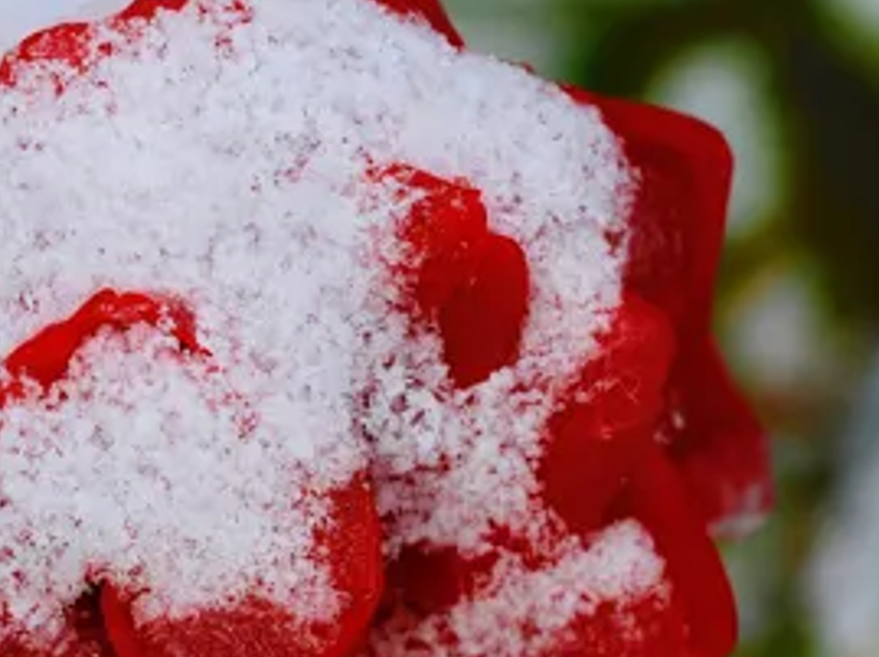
Operator: Find the depth of the rose bloom.
Robot: 18.9 cm
Operator: In this picture, how far from the camera is the red petal at pixel <691, 299>?
Robot: 21.1 cm
